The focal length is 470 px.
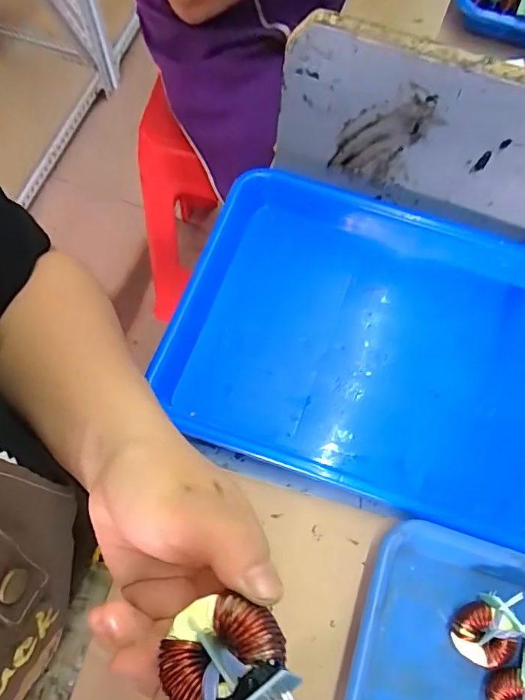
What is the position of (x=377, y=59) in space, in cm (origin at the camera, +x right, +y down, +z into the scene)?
(8.0, -18.6, 38.6)

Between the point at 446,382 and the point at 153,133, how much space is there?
0.670 meters

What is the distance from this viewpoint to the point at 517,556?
0.980 ft

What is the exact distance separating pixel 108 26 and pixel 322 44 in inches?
52.86

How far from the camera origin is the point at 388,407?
382 mm

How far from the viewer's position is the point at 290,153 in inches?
18.50

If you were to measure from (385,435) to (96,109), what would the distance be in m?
1.612

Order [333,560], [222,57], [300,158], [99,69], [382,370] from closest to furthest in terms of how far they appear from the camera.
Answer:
[333,560]
[382,370]
[300,158]
[222,57]
[99,69]

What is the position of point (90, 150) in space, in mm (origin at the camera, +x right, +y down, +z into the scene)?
(-560, -593, 1734)

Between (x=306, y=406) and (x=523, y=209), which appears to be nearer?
(x=306, y=406)

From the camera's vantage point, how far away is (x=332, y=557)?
31.8cm

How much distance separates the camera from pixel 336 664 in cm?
27.9

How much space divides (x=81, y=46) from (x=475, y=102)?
57.62 inches

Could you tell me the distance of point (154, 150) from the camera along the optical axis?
885mm

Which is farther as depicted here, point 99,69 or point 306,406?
point 99,69

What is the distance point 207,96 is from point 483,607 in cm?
74.4

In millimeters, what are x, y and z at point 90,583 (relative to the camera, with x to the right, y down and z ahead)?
(-127, 175, 311)

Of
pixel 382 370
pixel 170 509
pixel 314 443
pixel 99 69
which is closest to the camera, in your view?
pixel 170 509

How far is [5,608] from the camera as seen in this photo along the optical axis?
0.608 ft

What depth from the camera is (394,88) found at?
391mm

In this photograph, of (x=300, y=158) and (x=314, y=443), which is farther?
(x=300, y=158)

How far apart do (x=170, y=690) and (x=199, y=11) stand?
2.331ft

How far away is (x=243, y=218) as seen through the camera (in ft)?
1.477
